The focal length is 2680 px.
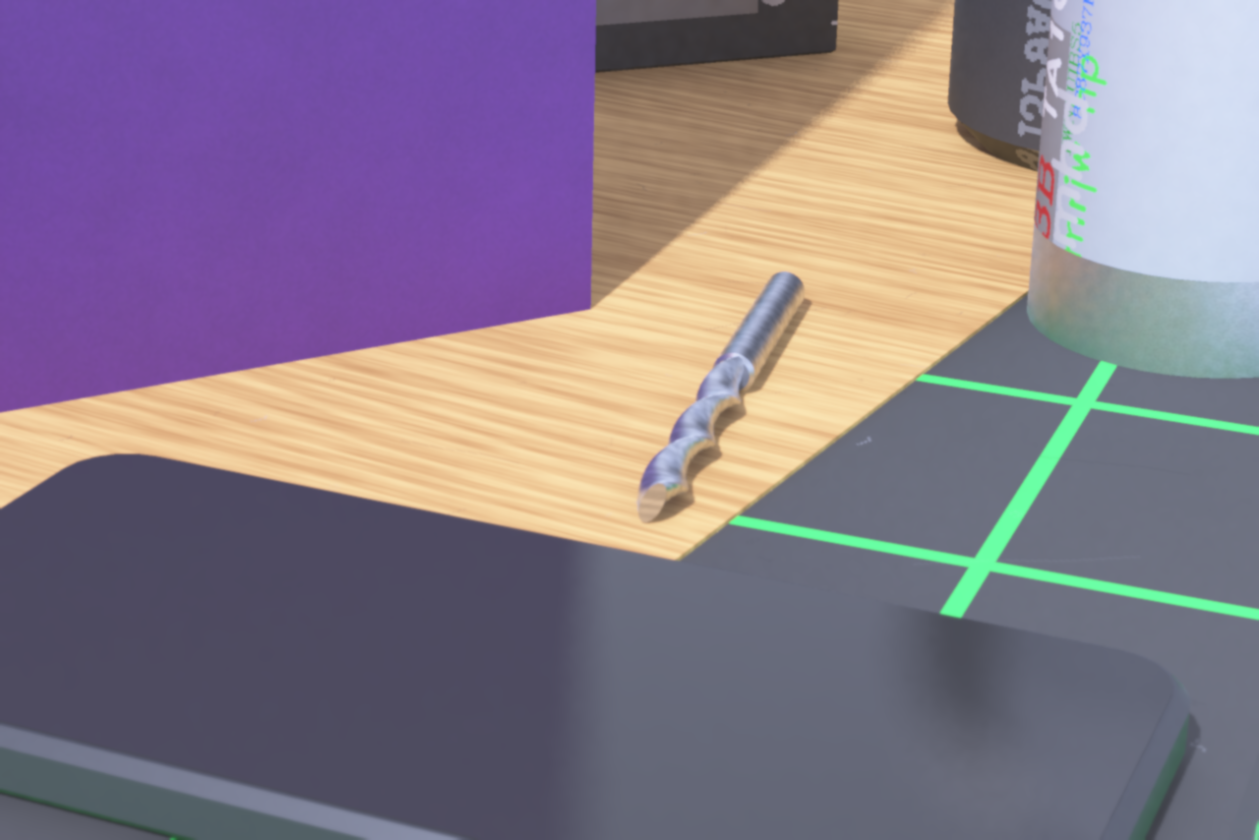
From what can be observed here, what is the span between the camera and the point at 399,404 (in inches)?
14.83

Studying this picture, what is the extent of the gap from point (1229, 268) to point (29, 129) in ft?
0.558

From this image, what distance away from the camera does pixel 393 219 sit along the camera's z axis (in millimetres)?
391

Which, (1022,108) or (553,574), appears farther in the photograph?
(1022,108)

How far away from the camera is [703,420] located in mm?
362

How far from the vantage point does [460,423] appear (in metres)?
0.371

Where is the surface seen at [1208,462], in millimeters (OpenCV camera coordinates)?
(79, 6, 366)

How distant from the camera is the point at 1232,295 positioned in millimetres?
390

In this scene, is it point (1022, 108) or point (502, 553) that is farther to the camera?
point (1022, 108)

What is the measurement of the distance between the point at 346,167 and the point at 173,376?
0.127ft

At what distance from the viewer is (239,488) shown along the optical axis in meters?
0.329

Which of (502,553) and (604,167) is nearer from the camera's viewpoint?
(502,553)

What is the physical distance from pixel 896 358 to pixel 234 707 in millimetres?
149

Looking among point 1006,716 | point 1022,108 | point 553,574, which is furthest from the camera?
point 1022,108

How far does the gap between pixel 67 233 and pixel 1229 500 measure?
161mm

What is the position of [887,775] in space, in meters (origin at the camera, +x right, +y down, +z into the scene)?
(0.026, 0.036, 0.268)

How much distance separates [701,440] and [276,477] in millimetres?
56

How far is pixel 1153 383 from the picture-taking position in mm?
392

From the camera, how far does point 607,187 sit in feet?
1.546

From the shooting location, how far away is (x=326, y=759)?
269 mm

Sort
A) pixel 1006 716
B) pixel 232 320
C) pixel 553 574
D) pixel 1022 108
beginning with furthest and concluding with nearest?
pixel 1022 108
pixel 232 320
pixel 553 574
pixel 1006 716

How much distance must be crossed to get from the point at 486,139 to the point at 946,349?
0.247 feet

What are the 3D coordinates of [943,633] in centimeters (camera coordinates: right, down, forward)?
(3.5, 2.4, 29.7)
